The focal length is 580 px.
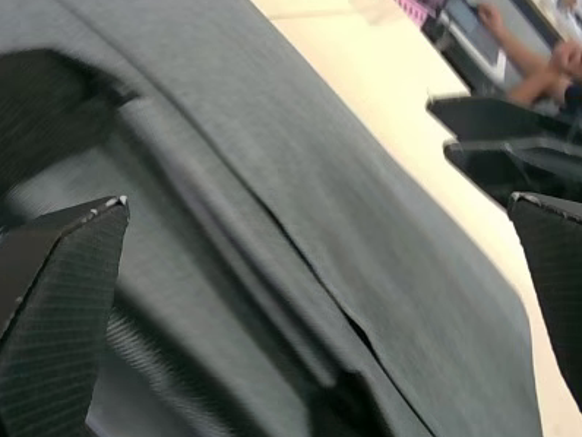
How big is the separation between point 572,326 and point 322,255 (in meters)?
0.127

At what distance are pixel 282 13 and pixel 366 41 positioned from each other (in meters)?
0.124

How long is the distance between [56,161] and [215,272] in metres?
0.058

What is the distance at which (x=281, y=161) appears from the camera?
0.752ft

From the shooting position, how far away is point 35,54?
0.502ft

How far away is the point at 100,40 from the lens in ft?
0.613

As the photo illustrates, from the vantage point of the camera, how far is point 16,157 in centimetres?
12.7

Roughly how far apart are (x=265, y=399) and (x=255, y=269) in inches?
1.55

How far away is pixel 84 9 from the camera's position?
0.194m

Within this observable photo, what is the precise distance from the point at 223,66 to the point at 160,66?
1.72 inches

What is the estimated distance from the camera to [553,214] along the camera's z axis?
9.1cm

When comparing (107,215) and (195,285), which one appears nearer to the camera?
(107,215)

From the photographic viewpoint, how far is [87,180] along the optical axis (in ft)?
0.459

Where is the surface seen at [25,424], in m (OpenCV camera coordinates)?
(-0.029, 0.022, 0.063)

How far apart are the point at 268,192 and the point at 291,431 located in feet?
0.275

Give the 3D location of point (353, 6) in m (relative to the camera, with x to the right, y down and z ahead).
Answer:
(0.062, -0.215, 0.569)

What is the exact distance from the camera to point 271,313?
0.176 metres

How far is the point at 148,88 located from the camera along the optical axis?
7.77 inches

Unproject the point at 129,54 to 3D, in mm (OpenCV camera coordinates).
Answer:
(-58, -59, 202)

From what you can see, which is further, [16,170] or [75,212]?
[16,170]
